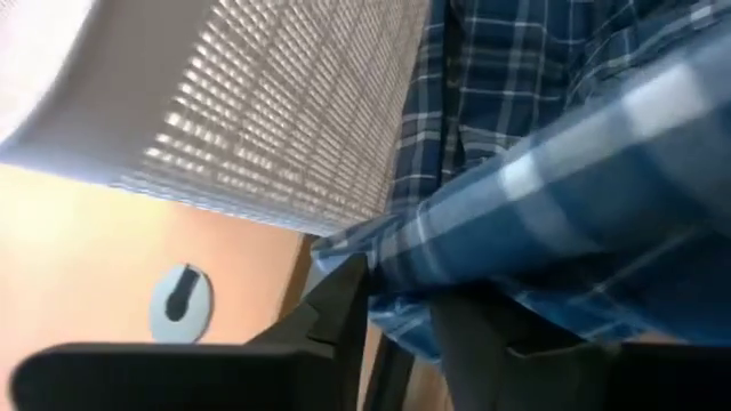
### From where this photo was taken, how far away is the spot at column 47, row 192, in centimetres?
46

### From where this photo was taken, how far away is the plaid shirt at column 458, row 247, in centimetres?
8

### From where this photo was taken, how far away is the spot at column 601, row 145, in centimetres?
6

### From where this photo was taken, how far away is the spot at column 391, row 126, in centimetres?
25

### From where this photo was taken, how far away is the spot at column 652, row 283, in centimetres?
8

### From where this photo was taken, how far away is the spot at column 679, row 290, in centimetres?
8

